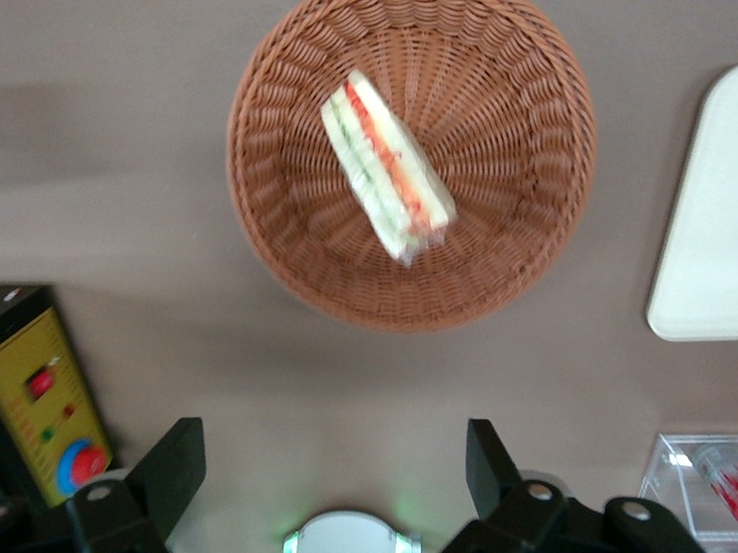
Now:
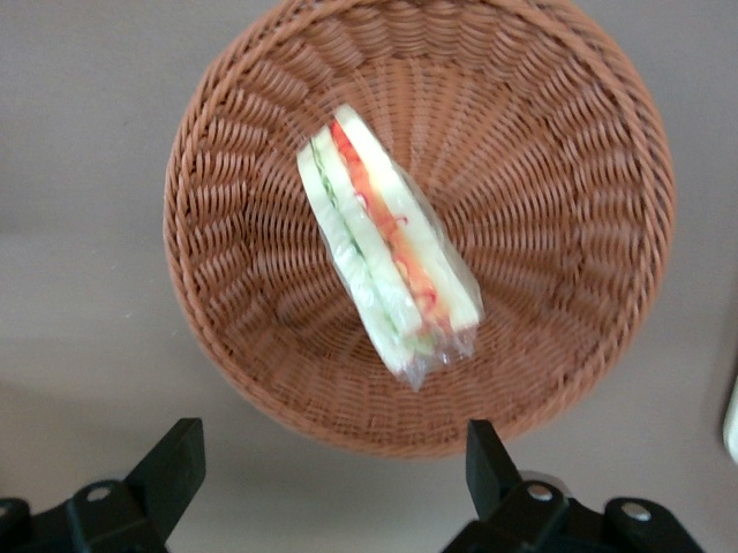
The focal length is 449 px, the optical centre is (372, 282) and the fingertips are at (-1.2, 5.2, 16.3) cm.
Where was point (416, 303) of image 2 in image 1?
[407, 210]
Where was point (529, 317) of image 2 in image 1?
[498, 227]
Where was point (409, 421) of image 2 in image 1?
[408, 307]
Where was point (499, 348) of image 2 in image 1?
[476, 252]
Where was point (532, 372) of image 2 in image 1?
[498, 268]
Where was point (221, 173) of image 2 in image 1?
[266, 123]
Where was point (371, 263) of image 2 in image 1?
[378, 186]
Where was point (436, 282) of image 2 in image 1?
[420, 196]
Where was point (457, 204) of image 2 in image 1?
[440, 141]
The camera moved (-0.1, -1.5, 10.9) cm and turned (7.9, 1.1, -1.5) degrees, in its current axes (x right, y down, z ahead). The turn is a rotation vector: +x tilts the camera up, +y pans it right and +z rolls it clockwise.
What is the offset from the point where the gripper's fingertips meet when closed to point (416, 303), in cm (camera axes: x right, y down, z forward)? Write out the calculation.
In image 1: (407, 210)
Lens distortion: small
Without the rotation = (407, 210) rotated by (-7.9, -1.1, 1.5) degrees = (399, 273)
Disparity in y = 273 − 303 = -30 px
Pixels from centre = 273 − 282 = -9 px
Depth = (focal length × move down − pixels from centre × move ahead) / disparity = (449 × (-1.5) − (-9) × 10.9) / (-30) = (-673.5 − (-98.1)) / (-30) = -575.4 / (-30) = 19.2 cm
Right of the camera = (x − centre x) × depth / focal length = (416 − 372) × 19.2 / 449 = 1.9 cm
Down from the camera = (y − centre y) × depth / focal length = (303 − 282) × 19.2 / 449 = 0.9 cm
Offset = (right, down, depth) − fingertips = (1.9, 0.9, 19.2) − (-1.2, 5.2, 16.3) = (3.1, -4.3, 2.9) cm
Between the fingers? no
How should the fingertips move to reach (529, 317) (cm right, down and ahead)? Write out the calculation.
In image 1: (498, 227)
Lens distortion: small
Without the rotation = (498, 227) rotated by (-7.9, -1.1, 1.5) degrees = (488, 292)
Disparity in x = 488 − 529 = -41 px
Pixels from centre = 488 − 372 = 116 px
Depth = (focal length × move right − pixels from centre × move ahead) / disparity = (449 × (-0.1) − 116 × 10.9) / (-41) = (-44.9 − 1264.4) / (-41) = -1309.3 / (-41) = 31.9 cm
Right of the camera = (x − centre x) × depth / focal length = (529 − 372) × 31.9 / 449 = 11.2 cm
Down from the camera = (y − centre y) × depth / focal length = (317 − 282) × 31.9 / 449 = 2.5 cm
Offset = (right, down, depth) − fingertips = (11.2, 2.5, 31.9) − (-1.2, 5.2, 16.3) = (12.4, -2.7, 15.6) cm
Between the fingers? no
